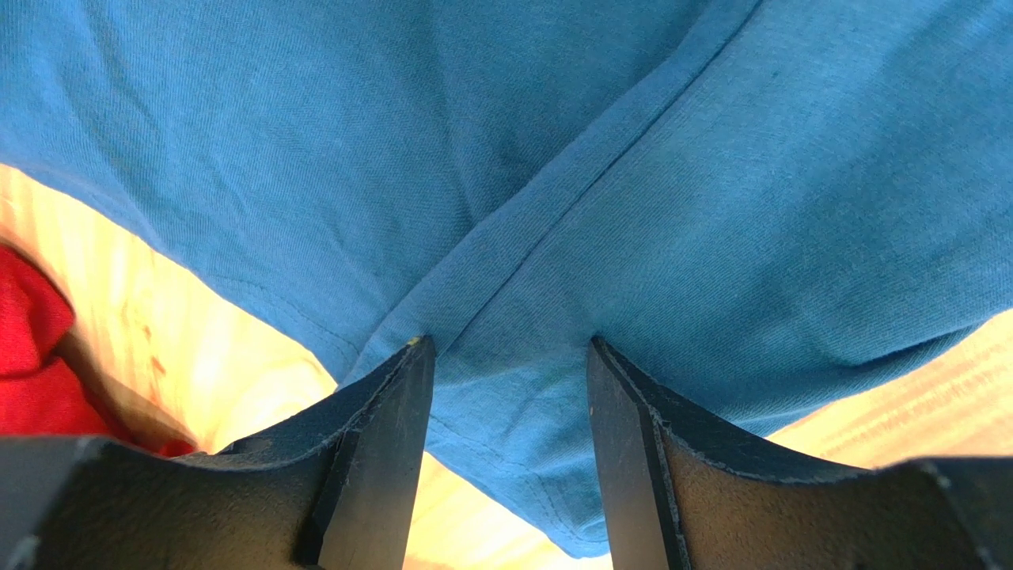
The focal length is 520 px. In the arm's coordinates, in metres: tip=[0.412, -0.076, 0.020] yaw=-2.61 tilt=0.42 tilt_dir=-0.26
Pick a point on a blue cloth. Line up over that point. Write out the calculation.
Blue cloth: pixel (694, 179)
Where the gripper would land: (512, 352)
Error right in the image ≈ 0.041 m
Error up in the image ≈ 0.055 m
Image right, in the arm's axes = (cos(yaw), sin(yaw)) = (cos(-2.61), sin(-2.61)) = (-0.862, -0.507)
Image up, in the arm's axes = (-sin(yaw), cos(yaw)) = (0.507, -0.862)
Move = error right × image right + error up × image up = 0.041 × (-0.862, -0.507) + 0.055 × (0.507, -0.862) = (-0.007, -0.068) m
New position = tip + move = (0.412, -0.076) + (-0.007, -0.068) = (0.405, -0.144) m
Distance to move = √((-0.007)² + (-0.068)²) = 0.068 m
Lined up before the move (within 0.02 m)? 0.068 ≥ 0.02, so no
